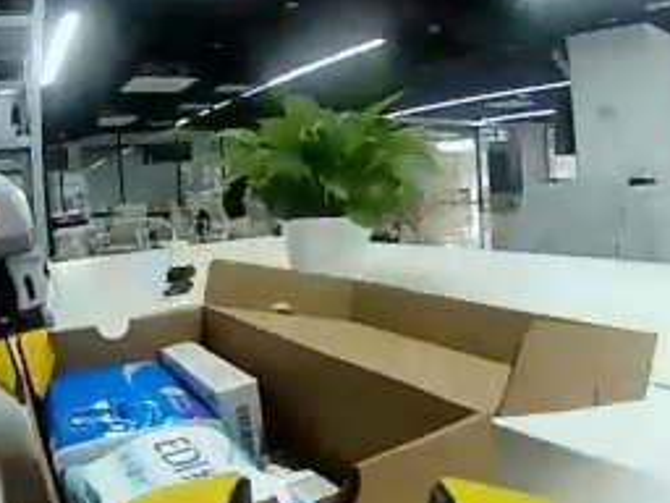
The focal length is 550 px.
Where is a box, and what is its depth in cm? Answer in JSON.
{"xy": [391, 383], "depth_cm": 24.0}
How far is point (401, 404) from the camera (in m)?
0.234
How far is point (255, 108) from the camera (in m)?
5.500
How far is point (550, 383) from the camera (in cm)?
21.0
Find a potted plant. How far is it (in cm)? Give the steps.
Pixel: (338, 174)
Opposite edges: (285, 98), (376, 227)
Apparent size = √((376 - 285)² + (227 - 98)²) = 158 px
Physical size ≈ 25.9 cm
Distance = focal length · physical size / apparent size = 550 · 25.9 / 158 = 90.2 cm
